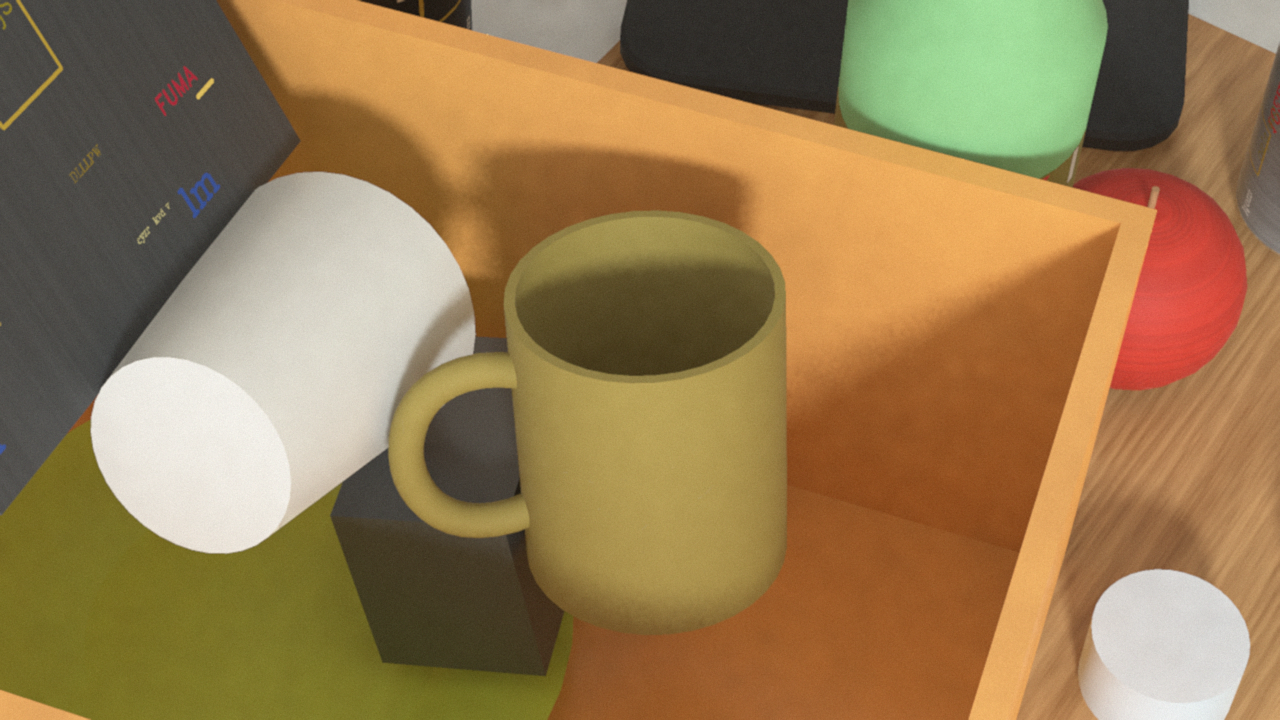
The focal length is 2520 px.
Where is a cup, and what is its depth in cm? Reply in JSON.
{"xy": [279, 361], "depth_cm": 66.3}
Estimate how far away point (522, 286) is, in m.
0.70
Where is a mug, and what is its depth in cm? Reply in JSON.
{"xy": [624, 453], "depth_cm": 67.4}
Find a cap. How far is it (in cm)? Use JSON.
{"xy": [1163, 650], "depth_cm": 79.0}
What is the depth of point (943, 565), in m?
0.84
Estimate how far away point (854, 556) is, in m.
0.84
